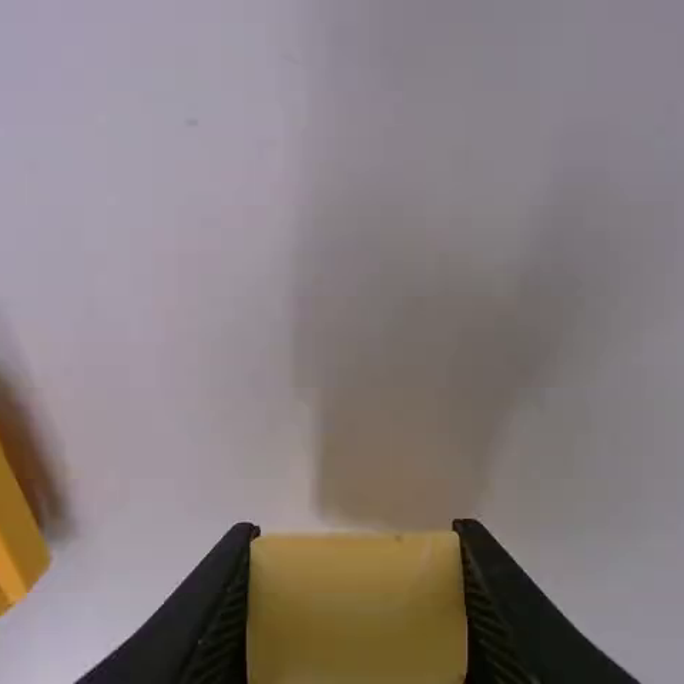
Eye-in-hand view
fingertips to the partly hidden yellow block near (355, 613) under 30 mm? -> yes
